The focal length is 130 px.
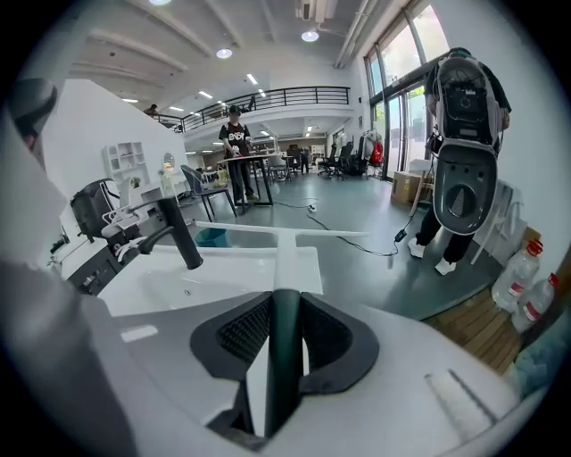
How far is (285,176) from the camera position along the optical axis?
3975 millimetres

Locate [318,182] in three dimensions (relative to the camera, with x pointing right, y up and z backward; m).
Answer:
(0.761, 1.108, -3.296)

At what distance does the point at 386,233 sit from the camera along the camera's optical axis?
113.8cm

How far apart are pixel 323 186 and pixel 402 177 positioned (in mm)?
1557

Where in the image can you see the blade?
(277,231)

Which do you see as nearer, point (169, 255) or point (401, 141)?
point (169, 255)

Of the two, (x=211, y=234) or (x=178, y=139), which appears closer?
(x=211, y=234)

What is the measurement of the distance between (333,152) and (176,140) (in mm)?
5377

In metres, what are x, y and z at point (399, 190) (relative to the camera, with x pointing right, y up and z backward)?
(1.850, 0.596, -1.853)

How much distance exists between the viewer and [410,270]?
732 millimetres

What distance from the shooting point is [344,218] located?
1.47 m

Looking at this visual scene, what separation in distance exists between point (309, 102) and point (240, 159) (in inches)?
197.89

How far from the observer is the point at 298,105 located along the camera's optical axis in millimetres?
4102

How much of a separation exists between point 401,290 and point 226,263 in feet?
3.05

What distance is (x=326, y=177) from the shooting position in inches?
158.31

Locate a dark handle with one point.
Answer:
[284, 356]

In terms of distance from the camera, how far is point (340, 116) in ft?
13.73

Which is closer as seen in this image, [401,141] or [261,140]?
[401,141]

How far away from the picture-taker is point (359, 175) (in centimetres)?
417.1
